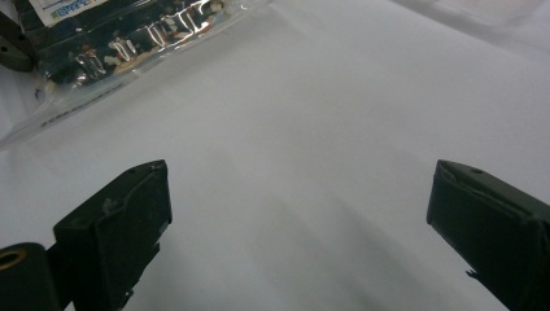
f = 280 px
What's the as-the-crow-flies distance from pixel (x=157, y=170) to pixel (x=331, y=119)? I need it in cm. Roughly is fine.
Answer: 11
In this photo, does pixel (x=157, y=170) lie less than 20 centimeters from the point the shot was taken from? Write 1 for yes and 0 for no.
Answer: 1
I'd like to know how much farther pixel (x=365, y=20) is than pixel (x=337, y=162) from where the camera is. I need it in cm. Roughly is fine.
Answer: 6
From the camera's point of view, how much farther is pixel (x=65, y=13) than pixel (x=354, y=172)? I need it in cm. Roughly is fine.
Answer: 5
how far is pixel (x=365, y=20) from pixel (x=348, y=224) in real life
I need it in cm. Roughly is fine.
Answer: 16
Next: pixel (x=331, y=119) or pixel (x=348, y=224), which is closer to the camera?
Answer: pixel (x=348, y=224)
